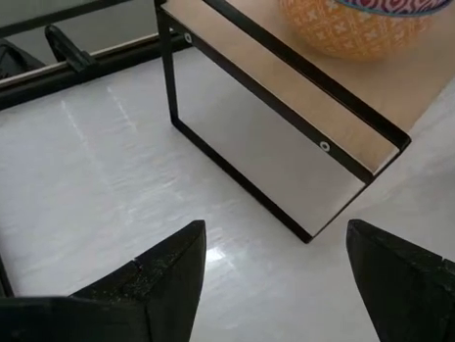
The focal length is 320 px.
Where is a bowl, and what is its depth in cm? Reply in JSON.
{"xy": [355, 34], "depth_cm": 21.0}
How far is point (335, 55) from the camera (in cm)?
22.8
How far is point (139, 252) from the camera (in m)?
0.296
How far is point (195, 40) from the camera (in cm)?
23.4
